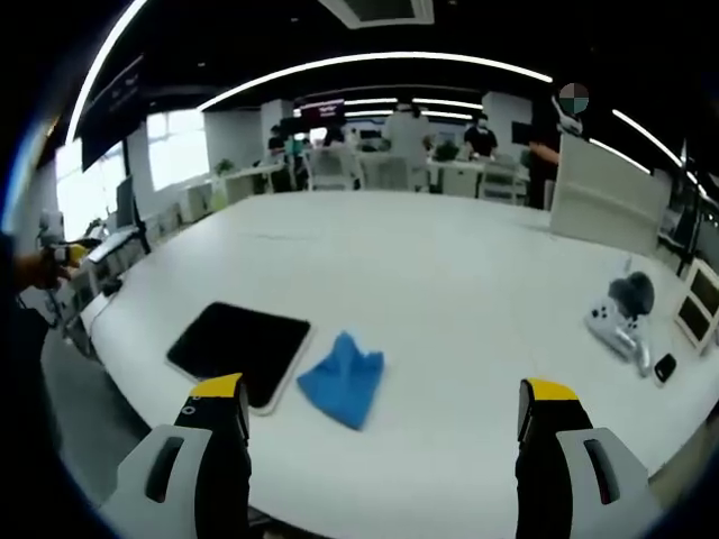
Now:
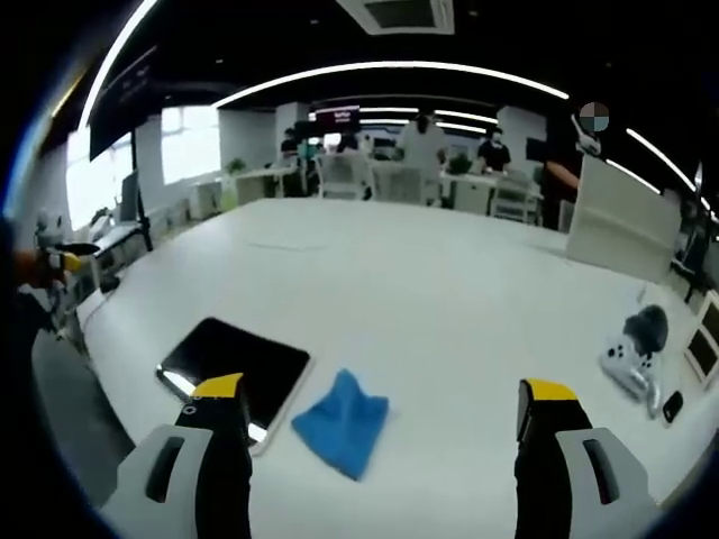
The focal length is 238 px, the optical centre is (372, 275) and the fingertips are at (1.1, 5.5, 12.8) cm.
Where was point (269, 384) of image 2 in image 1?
[273, 354]
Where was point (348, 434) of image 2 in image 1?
[348, 387]
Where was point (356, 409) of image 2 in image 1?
[354, 365]
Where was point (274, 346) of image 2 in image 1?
[277, 320]
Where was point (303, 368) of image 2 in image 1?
[305, 336]
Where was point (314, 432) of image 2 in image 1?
[317, 388]
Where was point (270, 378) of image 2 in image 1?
[274, 349]
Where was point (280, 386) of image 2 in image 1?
[283, 354]
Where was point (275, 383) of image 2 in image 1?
[279, 352]
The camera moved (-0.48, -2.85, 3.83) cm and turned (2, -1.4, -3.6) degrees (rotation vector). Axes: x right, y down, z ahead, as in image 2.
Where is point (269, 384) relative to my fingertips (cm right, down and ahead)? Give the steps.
Same point in image 1: (273, 354)
Lens distortion: too large to triangulate
Estimated depth ≈ 25.2 cm
Right of the camera ≈ -12.8 cm
Down from the camera ≈ 13.6 cm
From the fingertips = (right, down, depth) − fingertips = (-12.8, 13.6, 25.2) − (1.1, 5.5, 12.8) = (-13.9, 8.1, 12.4) cm
Would the fingertips close on that exact spot? no
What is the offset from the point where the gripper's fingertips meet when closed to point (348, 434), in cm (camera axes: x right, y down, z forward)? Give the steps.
Same point in image 1: (348, 387)
Lens distortion: too large to triangulate
Estimated depth ≈ 20.0 cm
Right of the camera ≈ -2.4 cm
Down from the camera ≈ 16.0 cm
From the fingertips = (right, down, depth) − fingertips = (-2.4, 16.0, 20.0) − (1.1, 5.5, 12.8) = (-3.5, 10.5, 7.2) cm
Would the fingertips close on that exact spot? no
